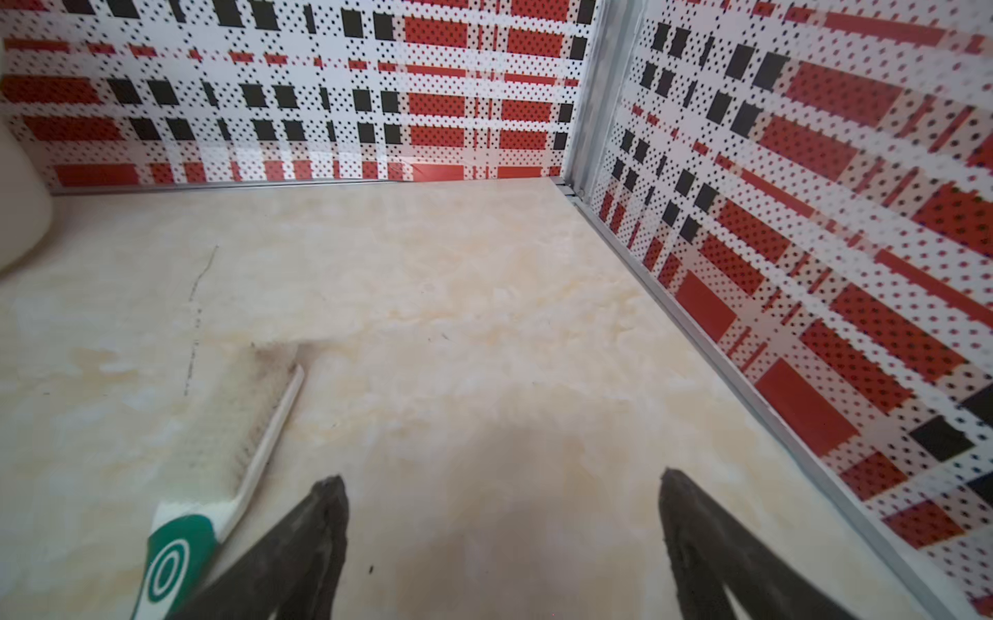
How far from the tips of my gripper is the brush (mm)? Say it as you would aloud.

One hundred seventy-four millimetres

